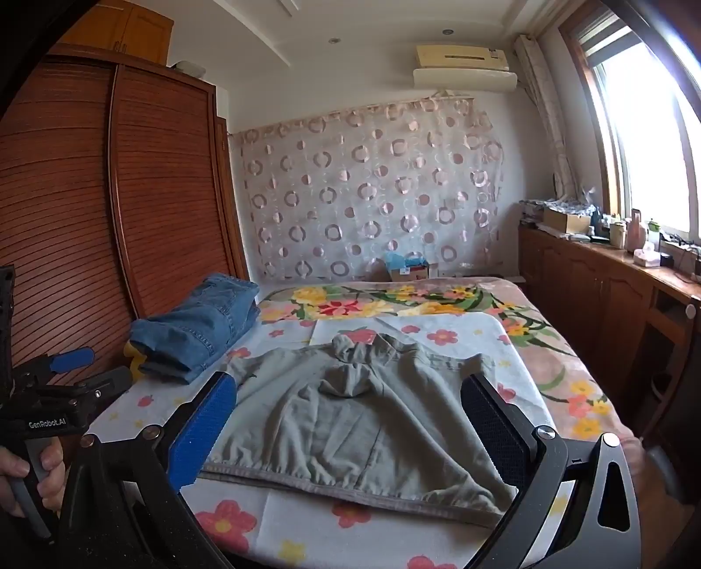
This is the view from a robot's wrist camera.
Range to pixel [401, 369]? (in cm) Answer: 25.4
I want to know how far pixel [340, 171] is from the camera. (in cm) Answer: 193.0
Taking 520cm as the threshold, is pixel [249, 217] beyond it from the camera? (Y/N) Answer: N
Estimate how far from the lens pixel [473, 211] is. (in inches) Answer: 70.9
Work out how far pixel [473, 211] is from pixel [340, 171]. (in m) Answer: 1.037
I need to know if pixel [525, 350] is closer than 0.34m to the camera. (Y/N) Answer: N
